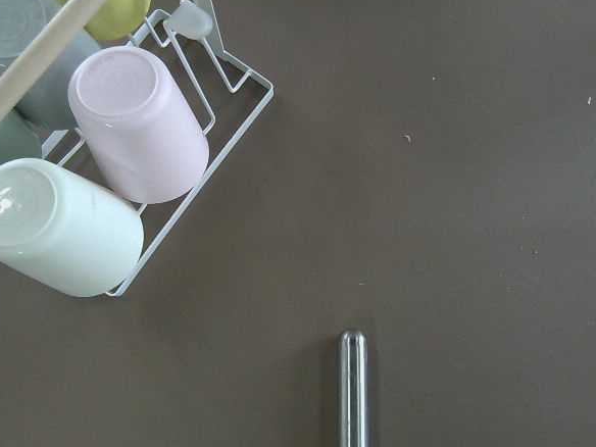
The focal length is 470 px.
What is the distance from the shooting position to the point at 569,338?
0.406m

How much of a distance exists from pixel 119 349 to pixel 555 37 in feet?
1.607

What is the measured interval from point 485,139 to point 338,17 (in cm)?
17.9

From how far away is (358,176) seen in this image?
426 millimetres

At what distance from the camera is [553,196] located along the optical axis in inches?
16.81

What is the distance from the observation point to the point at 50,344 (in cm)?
39.4

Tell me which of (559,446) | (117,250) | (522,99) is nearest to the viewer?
(117,250)

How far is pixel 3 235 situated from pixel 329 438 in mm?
284

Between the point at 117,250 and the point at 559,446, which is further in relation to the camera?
the point at 559,446

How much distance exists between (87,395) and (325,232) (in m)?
0.239

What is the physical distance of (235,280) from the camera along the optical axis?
0.407m

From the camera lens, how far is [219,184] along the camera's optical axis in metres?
0.422

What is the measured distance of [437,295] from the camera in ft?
1.343

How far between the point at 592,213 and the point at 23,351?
1.659ft

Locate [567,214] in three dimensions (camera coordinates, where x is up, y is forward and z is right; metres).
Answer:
(0.008, 0.424, 0.241)

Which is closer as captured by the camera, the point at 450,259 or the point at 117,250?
the point at 117,250

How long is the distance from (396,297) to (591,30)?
323 mm

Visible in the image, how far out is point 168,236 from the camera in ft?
1.353

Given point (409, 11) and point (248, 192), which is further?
point (409, 11)

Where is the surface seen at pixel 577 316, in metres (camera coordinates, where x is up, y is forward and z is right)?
(-0.080, 0.409, 0.240)

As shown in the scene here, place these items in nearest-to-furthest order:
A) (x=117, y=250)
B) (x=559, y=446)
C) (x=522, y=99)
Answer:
1. (x=117, y=250)
2. (x=559, y=446)
3. (x=522, y=99)

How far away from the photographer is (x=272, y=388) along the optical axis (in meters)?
0.393

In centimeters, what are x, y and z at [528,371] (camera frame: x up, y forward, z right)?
(-12.5, 40.0, 19.3)
